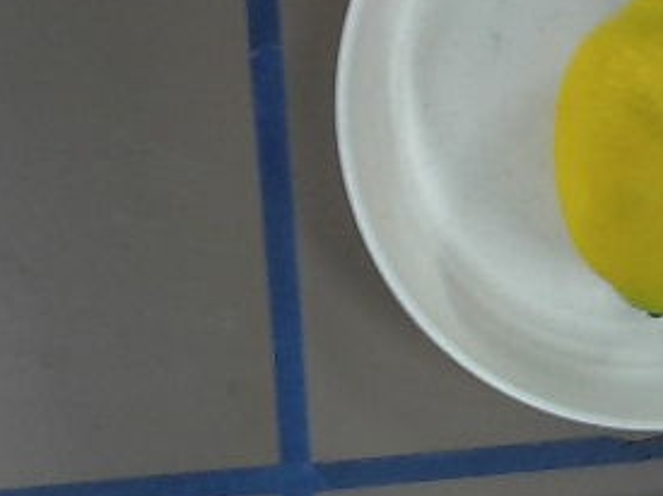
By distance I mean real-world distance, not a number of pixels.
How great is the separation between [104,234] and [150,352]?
0.04 meters

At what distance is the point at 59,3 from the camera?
1.085ft

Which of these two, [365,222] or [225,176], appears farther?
[225,176]

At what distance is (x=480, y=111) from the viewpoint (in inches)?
13.37

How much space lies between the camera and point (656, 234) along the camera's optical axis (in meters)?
0.29

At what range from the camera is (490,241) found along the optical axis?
347mm

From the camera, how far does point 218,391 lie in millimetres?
355

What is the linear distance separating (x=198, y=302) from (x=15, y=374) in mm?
61

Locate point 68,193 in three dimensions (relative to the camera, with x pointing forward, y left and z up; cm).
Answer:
(34.1, 7.9, 1.6)

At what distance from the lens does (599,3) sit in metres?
0.34

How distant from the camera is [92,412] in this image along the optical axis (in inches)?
13.95

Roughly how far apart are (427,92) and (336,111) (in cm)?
3.7

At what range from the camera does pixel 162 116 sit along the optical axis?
339mm

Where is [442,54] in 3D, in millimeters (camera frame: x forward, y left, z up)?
(335, -33, 58)

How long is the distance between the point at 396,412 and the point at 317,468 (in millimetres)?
31

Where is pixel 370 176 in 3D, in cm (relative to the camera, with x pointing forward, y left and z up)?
(32.5, -1.1, 2.1)

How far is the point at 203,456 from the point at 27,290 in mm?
76

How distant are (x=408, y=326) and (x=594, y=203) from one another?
0.08m

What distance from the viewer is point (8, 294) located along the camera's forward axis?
34.6 cm
